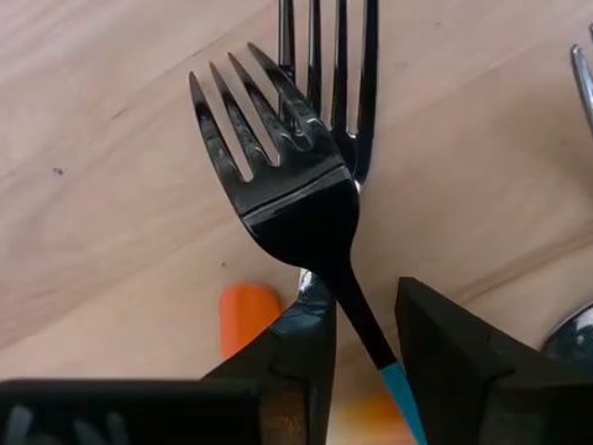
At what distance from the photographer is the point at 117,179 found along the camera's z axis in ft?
0.37

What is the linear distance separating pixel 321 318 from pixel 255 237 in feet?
0.08

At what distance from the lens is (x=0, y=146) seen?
0.12 m

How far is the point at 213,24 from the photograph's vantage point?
0.11 meters

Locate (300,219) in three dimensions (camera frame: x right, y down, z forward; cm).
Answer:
(0.1, -0.1, 8.9)

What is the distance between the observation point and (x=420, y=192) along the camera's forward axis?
0.10m

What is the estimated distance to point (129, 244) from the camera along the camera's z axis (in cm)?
11.1

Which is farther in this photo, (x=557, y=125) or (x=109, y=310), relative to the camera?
(x=109, y=310)

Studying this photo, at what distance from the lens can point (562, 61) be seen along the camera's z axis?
0.09 meters

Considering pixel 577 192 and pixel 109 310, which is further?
pixel 109 310

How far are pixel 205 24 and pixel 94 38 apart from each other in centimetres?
3.2

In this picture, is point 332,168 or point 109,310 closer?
point 332,168

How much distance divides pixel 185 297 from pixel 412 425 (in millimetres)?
65

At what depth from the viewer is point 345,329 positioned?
9.9 centimetres

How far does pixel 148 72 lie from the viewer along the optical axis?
0.11 metres

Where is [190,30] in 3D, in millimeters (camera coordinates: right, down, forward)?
(-28, -51, 109)

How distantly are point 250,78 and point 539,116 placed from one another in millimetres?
71
